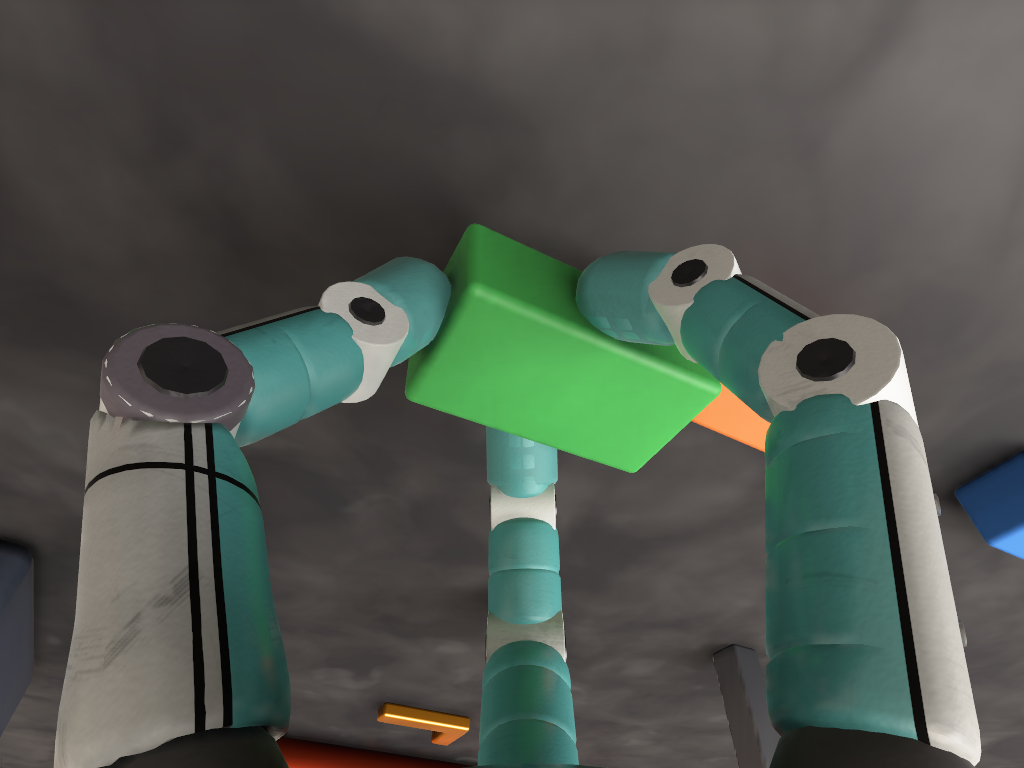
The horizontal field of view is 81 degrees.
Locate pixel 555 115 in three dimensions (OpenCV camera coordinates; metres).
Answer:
(0.009, -0.054, 0.120)

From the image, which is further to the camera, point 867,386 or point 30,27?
point 30,27

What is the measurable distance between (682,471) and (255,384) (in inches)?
6.16

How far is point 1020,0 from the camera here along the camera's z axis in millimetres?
106

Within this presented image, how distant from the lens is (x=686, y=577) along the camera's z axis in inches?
9.69

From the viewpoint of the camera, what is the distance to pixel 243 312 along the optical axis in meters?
0.153

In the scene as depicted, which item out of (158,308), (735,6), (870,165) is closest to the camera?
(735,6)

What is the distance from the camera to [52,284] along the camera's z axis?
14.7cm

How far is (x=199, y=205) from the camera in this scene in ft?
0.436

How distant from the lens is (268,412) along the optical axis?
7.4 centimetres

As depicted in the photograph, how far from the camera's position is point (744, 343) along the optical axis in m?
0.077

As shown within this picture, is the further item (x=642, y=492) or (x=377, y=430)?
(x=642, y=492)

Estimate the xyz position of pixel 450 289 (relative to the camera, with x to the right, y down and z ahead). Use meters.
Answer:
(-0.011, -0.017, 0.105)

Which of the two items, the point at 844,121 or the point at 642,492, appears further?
the point at 642,492

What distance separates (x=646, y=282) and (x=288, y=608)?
0.779 feet

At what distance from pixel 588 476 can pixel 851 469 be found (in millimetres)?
144

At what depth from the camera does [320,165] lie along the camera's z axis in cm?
12.7

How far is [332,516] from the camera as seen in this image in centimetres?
21.6

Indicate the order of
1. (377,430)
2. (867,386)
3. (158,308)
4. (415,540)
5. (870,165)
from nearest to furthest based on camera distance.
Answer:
1. (867,386)
2. (870,165)
3. (158,308)
4. (377,430)
5. (415,540)

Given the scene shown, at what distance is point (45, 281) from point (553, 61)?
13.2cm

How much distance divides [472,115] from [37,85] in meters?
0.084

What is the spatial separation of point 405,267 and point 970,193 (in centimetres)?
12.4

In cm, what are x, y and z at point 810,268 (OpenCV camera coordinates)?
(7.2, -2.8, 14.4)
